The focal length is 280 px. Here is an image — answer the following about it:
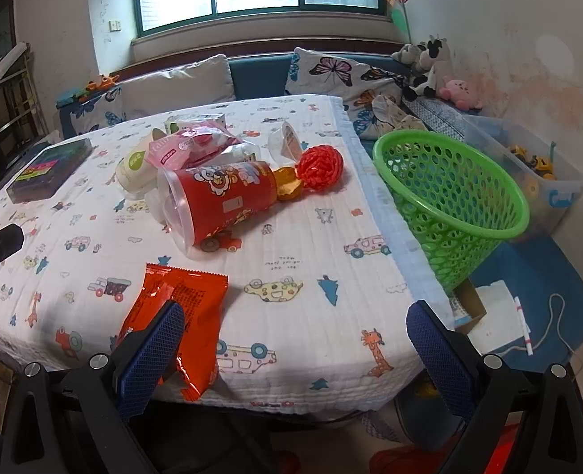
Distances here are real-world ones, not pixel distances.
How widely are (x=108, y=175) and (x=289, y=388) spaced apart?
48.0cm

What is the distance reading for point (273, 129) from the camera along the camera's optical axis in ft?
1.657

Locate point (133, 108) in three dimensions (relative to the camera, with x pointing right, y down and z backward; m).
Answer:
(-0.825, -0.652, -1.138)

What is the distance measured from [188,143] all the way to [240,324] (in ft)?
0.699

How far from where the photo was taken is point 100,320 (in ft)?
0.697

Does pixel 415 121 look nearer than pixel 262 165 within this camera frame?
No

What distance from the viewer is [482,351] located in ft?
1.424

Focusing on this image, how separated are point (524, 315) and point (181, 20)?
263.3 centimetres

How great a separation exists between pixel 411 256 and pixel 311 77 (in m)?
1.199

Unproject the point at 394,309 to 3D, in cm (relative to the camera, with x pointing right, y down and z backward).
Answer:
(8.7, 6.2, -21.5)

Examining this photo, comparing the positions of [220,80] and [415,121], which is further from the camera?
[220,80]

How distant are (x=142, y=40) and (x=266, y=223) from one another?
7.397 feet

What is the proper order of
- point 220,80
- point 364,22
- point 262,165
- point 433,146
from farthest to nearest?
1. point 364,22
2. point 220,80
3. point 433,146
4. point 262,165

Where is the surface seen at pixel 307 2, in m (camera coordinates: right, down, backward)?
(0.116, -1.806, -1.545)

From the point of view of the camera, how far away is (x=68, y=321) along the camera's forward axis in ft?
0.680

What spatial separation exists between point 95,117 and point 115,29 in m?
0.827

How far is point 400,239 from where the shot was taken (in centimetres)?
26.9

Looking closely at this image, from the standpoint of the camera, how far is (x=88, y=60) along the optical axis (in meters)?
1.112

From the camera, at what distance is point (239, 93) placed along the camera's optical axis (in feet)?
4.156

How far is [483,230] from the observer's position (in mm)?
263

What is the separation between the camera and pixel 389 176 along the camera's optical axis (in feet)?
1.072

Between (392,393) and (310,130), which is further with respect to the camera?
(310,130)

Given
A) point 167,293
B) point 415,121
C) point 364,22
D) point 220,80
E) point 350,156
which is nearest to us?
point 167,293
